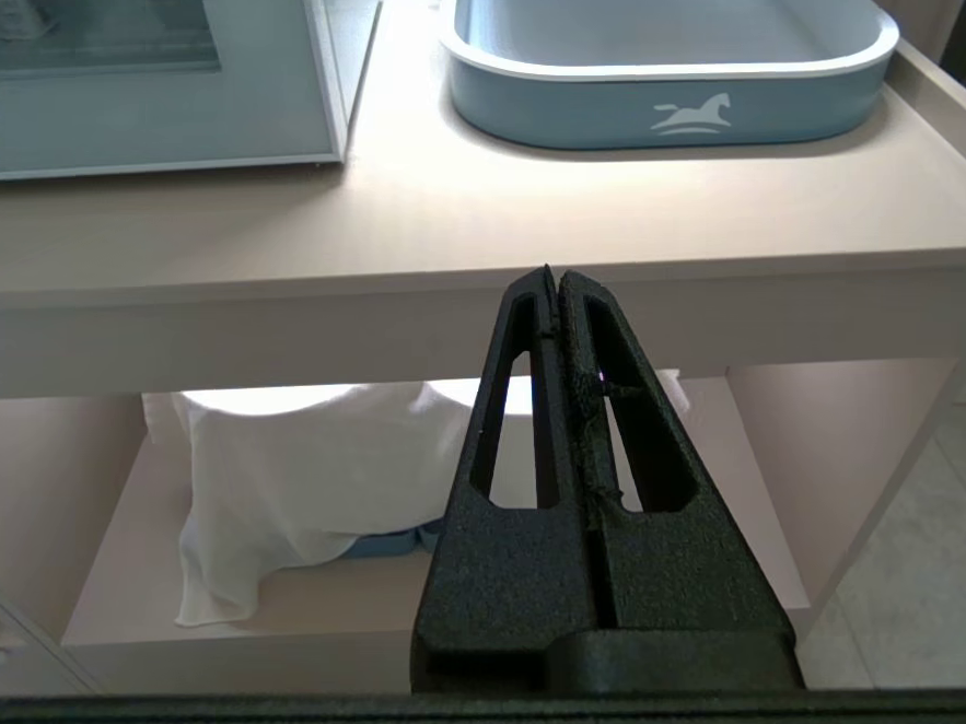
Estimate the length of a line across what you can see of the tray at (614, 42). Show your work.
Physical size ≈ 32.4 cm
Edges: (443, 42), (897, 42)
Size in pixels = 897 − 443 = 454 px
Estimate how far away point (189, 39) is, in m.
0.429
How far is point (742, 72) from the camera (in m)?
0.474
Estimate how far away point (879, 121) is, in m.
0.531
